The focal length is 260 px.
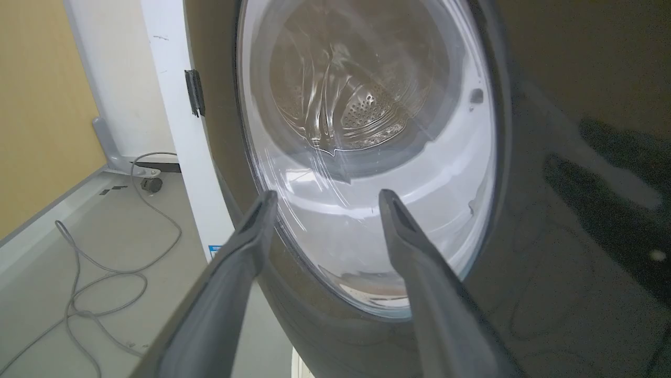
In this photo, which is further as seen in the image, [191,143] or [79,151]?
[79,151]

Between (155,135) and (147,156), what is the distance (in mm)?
107

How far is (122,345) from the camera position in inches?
19.76

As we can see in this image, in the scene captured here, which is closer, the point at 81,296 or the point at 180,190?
the point at 81,296

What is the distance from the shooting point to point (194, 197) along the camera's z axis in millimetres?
483

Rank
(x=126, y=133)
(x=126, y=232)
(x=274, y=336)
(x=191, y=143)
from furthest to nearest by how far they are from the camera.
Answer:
(x=126, y=133) → (x=126, y=232) → (x=274, y=336) → (x=191, y=143)

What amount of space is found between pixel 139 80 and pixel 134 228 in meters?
0.484

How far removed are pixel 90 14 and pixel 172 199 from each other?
608 millimetres

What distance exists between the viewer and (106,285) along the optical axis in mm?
610

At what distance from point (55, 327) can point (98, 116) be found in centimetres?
67.3

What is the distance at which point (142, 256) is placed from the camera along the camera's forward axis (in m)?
0.691

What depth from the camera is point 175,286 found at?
2.046 feet

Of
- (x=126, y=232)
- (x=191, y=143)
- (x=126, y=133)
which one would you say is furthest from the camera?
(x=126, y=133)

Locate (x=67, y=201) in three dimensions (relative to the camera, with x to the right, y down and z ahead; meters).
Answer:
(-0.845, 0.062, 0.791)

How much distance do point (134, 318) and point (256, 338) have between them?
27.7 cm

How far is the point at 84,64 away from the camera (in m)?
0.782

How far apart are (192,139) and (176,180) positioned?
695 millimetres

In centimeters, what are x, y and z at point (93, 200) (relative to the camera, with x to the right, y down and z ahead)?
(-83.7, 6.7, 87.8)

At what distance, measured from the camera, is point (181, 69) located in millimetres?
357

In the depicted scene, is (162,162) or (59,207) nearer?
(59,207)

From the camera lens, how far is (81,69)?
0.775 metres

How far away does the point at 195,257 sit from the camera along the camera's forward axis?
27.44 inches

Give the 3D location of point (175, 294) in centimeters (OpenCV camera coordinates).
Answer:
(-37.3, 27.0, 60.5)
